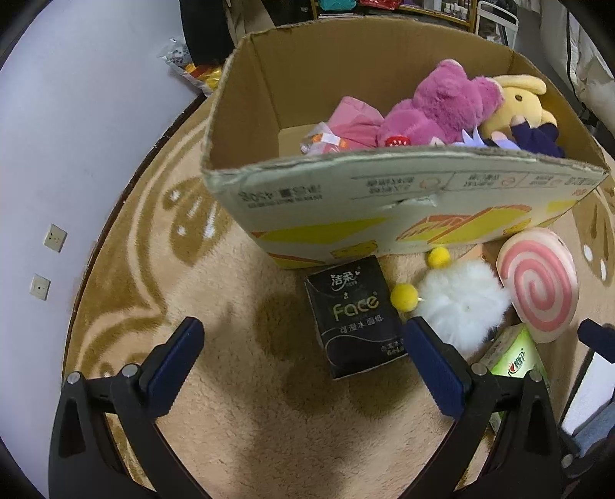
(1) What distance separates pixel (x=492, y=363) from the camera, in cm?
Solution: It's roughly 10.0 cm from the lens.
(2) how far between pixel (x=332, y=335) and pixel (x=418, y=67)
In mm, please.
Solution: 219 mm
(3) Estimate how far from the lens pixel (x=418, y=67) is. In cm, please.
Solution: I'd estimate 13.7 cm.
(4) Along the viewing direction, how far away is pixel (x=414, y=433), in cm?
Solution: Roughly 10.9 cm from the viewpoint.
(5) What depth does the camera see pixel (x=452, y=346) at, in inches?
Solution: Looks like 3.1 in.
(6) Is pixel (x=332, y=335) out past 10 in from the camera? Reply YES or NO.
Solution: NO
